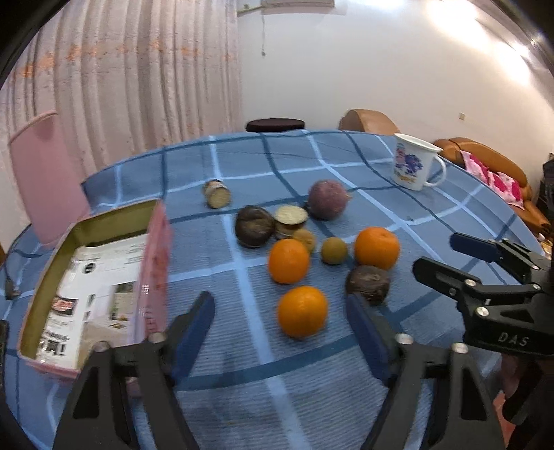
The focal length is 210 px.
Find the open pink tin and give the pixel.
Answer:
(94, 277)

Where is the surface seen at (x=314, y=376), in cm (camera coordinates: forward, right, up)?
(11.9, 2.3, -9.1)

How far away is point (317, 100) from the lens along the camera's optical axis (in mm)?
2111

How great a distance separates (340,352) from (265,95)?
2.671m

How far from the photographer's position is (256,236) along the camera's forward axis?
8.27 inches

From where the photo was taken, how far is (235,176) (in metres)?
0.363

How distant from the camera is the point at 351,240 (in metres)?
0.228

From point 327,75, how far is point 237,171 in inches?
95.37

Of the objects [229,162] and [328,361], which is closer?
[328,361]

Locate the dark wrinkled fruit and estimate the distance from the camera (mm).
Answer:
[368, 283], 154 mm

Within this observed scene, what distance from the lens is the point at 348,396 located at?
0.105m

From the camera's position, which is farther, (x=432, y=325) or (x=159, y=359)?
(x=432, y=325)

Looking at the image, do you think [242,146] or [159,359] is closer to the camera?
[159,359]

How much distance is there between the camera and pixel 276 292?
17.6cm

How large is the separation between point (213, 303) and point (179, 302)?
7.7cm

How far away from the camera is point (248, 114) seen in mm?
2255

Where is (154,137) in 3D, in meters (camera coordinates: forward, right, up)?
(1.103, -0.813, 0.662)

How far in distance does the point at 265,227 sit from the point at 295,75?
2566 millimetres

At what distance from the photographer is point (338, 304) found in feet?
0.545
